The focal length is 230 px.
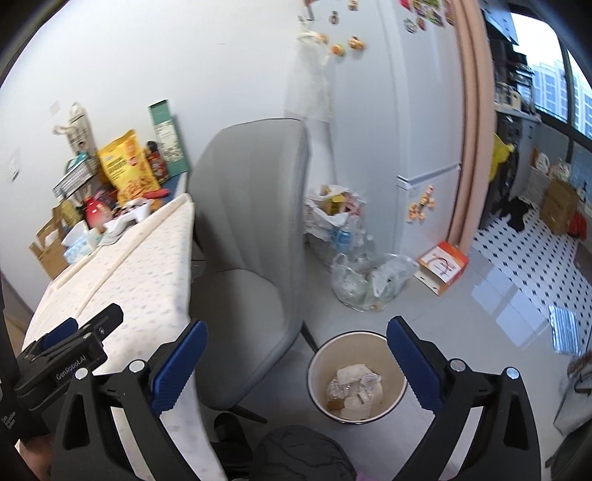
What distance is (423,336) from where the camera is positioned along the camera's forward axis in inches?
34.31

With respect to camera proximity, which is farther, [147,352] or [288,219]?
[288,219]

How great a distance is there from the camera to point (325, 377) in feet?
2.014

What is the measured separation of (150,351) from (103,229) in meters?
0.628

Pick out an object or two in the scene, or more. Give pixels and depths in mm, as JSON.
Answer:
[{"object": "bin", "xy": [385, 413], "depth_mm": 377}]

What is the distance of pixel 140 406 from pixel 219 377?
545 mm

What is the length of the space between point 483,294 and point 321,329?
3.043 ft

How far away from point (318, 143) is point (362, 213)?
0.441 metres

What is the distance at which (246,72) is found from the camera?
77.5 cm

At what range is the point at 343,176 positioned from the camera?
1166 mm

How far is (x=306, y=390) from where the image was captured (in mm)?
810

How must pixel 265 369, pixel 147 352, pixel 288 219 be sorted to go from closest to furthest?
pixel 147 352 < pixel 288 219 < pixel 265 369

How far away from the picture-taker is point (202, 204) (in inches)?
26.69

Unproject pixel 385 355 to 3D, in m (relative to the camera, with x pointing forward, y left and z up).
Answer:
(0.539, -0.243, -0.276)

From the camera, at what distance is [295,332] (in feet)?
1.923

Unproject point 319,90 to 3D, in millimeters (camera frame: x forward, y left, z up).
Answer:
(893, -112, 797)

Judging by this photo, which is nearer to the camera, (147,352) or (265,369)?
(147,352)

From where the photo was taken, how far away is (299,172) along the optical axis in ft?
1.332
